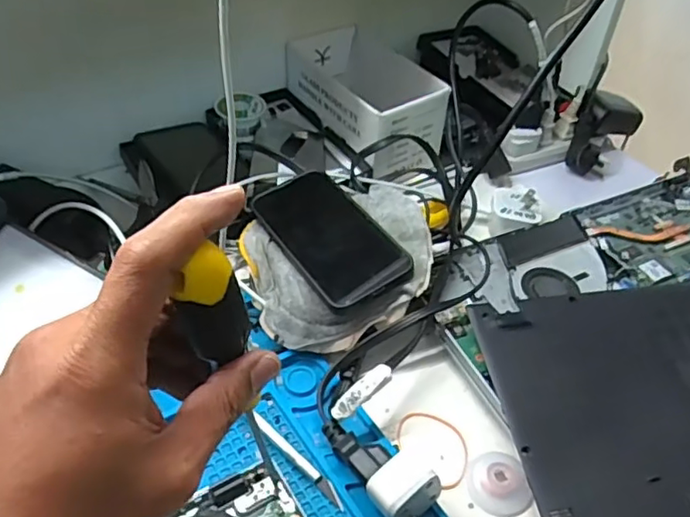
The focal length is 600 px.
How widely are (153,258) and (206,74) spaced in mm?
481

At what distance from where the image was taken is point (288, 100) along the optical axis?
2.304ft

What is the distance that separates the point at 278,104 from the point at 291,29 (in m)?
0.085

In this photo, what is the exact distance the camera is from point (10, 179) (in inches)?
20.75

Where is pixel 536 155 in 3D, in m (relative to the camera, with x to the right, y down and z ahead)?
(0.214, -0.115, 0.670)

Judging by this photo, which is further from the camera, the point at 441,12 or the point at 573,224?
the point at 441,12

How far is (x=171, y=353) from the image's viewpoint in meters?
0.283

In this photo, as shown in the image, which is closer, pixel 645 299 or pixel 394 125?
pixel 645 299

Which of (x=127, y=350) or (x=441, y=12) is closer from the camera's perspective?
(x=127, y=350)

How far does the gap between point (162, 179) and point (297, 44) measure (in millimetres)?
231

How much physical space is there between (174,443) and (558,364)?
0.293m

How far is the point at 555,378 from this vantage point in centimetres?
42.0

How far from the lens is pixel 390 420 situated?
0.438 metres

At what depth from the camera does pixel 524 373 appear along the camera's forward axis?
0.419 metres

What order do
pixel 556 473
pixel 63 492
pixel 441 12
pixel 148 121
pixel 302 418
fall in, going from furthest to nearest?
pixel 441 12 → pixel 148 121 → pixel 302 418 → pixel 556 473 → pixel 63 492

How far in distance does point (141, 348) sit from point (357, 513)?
225 millimetres

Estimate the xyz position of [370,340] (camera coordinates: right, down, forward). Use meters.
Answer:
(0.019, 0.063, 0.457)

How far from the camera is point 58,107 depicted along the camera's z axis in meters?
0.595

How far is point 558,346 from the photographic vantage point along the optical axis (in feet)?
1.442

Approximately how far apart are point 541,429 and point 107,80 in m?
0.516

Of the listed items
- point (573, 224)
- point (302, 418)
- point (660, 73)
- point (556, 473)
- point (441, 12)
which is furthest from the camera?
point (660, 73)

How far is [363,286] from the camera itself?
17.65 inches

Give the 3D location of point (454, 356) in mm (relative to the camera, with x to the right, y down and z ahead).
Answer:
(85, 76, 468)
